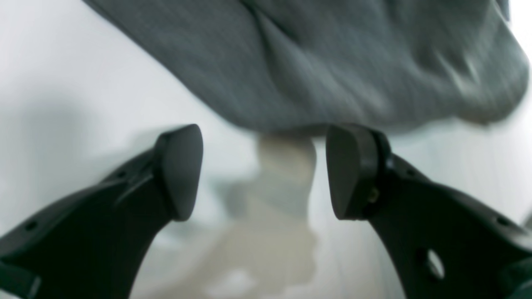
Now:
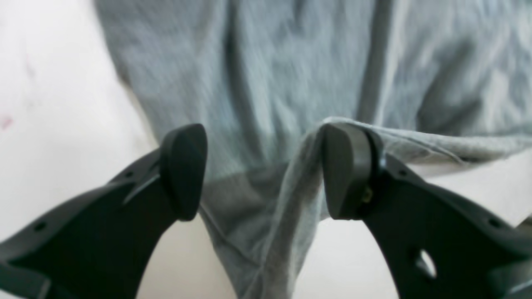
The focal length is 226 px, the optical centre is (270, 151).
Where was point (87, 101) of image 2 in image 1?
out of view
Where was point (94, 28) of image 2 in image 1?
out of view
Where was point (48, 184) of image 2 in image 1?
out of view
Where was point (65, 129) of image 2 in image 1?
out of view
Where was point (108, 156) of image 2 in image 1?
out of view
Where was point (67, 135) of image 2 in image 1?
out of view
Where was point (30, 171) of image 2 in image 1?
out of view
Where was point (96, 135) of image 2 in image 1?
out of view
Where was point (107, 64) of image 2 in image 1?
out of view
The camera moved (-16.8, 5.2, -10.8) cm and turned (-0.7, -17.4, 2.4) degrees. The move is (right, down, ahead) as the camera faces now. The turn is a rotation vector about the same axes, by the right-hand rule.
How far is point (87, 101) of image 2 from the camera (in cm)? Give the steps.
Match in image 1: out of view, so can't triangulate
Depth by eye ~ 26.0 cm
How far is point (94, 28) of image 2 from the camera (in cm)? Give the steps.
Match in image 1: out of view, so can't triangulate
Depth by eye ~ 26.3 cm
